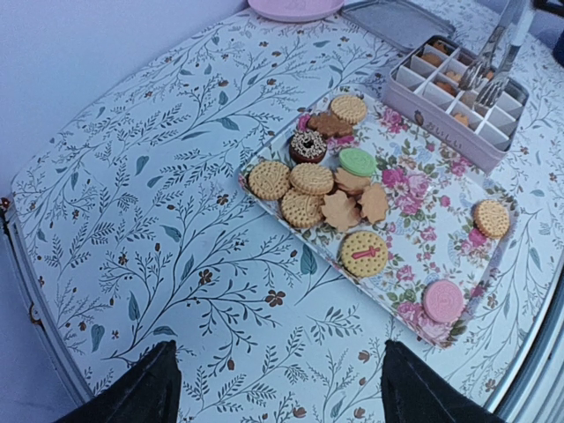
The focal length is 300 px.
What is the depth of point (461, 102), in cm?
32.8
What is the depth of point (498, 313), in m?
0.255
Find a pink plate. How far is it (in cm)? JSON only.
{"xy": [285, 11], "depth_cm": 50.9}
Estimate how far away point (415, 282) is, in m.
0.278
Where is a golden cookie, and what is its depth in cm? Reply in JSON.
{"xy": [363, 250], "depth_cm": 29.1}
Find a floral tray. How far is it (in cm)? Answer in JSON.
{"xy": [434, 187], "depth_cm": 32.3}
